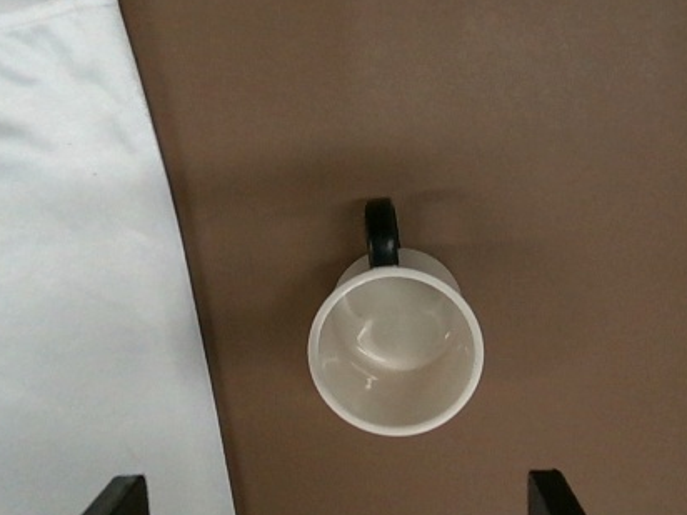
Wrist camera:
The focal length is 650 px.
The along-axis distance from the fingertips to the cup works out to 0.263 metres.
Compared with the jaws, the black handle is off to the right.
In the gripper's frame, the black handle sits relative to its pointing line, up or down, at 0.052 metres up.
Measured at the fingertips, my distance to the cloth at pixel (24, 349) is 0.367 metres.
The TCP must translate sideways to align with the cup, by 0.022 metres to the right.
The forward distance from the fingertips along the gripper's pointing direction to the black handle is 0.211 metres.
